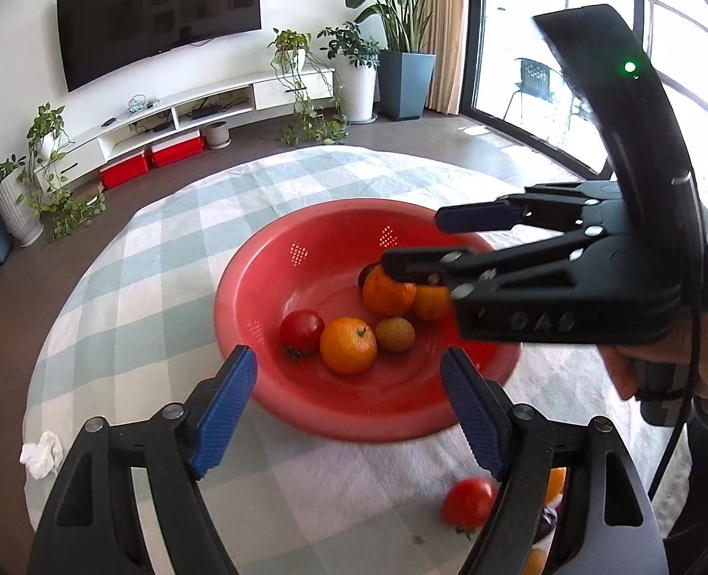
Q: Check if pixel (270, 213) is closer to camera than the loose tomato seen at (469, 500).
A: Nope
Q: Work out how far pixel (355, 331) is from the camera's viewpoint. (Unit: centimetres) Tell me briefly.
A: I'd estimate 18.7 centimeters.
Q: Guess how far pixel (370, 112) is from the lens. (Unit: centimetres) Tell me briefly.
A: I'd estimate 189.4 centimeters.
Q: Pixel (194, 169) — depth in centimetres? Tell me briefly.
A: Somewhere near 149.2 centimeters.
